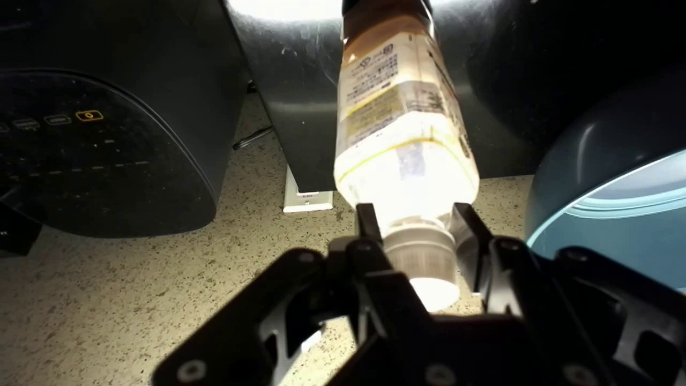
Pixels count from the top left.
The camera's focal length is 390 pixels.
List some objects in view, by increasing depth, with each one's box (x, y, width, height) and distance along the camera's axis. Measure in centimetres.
1. black kitchen appliance: [0, 0, 248, 237]; 35.5 cm
2. black glossy panel: [0, 72, 215, 165]; 39.3 cm
3. blue bowl: [525, 63, 161, 226]; 41.8 cm
4. white outlet plate: [283, 167, 50, 46]; 54.6 cm

